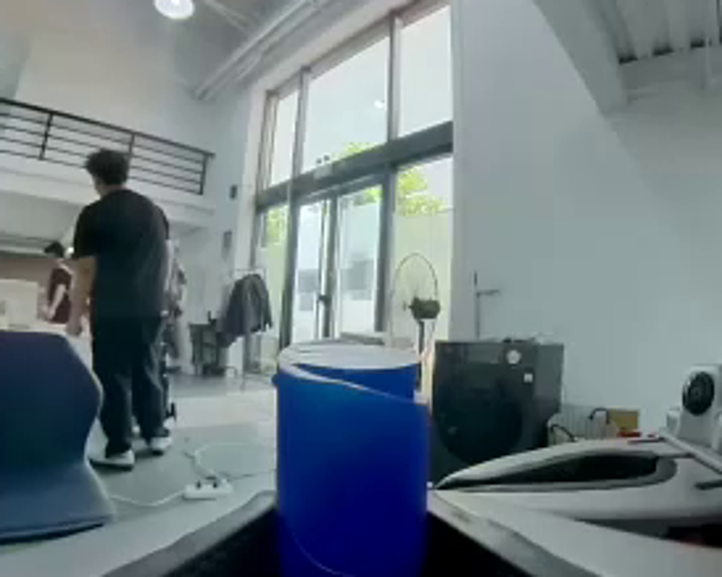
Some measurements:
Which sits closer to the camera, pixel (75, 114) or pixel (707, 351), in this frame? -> pixel (707, 351)
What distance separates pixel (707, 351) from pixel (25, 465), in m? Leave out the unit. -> 3.06
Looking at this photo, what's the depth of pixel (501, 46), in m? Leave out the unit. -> 2.78
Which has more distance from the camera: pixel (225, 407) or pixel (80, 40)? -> pixel (80, 40)
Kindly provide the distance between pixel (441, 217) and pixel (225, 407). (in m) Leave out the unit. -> 2.68
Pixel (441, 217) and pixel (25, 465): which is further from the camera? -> pixel (441, 217)
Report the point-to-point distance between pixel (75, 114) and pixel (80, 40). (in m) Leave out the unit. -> 1.09
